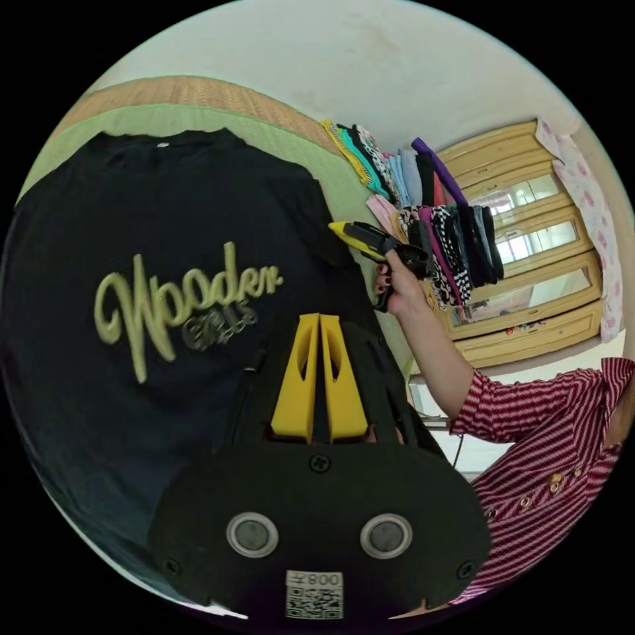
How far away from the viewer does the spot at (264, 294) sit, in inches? 7.9
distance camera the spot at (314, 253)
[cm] 27.7
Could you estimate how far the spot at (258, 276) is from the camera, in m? 0.199
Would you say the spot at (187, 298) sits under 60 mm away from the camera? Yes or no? no
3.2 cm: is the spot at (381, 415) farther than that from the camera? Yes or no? yes
